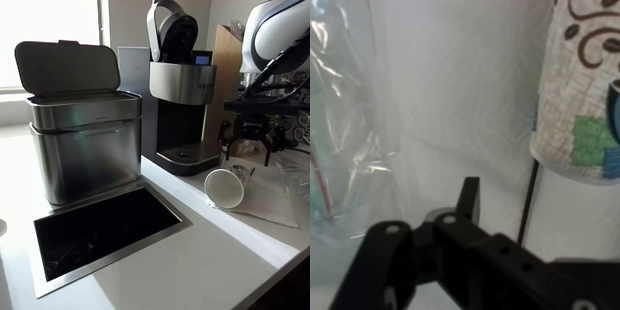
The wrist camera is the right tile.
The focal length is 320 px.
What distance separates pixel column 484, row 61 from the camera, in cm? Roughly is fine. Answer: From the lens, pixel column 484, row 61 is about 21 centimeters away.
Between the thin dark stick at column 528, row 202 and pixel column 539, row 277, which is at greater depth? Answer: Out of the thin dark stick at column 528, row 202 and pixel column 539, row 277, the one further from the camera is the thin dark stick at column 528, row 202.
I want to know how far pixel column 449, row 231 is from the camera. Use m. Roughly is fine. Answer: Along the camera's viewing axis, pixel column 449, row 231 is 0.11 meters out.
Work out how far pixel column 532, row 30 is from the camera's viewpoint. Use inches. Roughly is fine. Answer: Relative to the camera, pixel column 532, row 30 sits at a depth of 8 inches.
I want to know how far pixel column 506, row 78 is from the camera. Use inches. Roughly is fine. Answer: From where the picture was taken, pixel column 506, row 78 is about 8 inches away.
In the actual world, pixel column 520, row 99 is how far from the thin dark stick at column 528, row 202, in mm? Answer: Going straight from pixel column 520, row 99 to the thin dark stick at column 528, row 202 covers 77 millimeters.
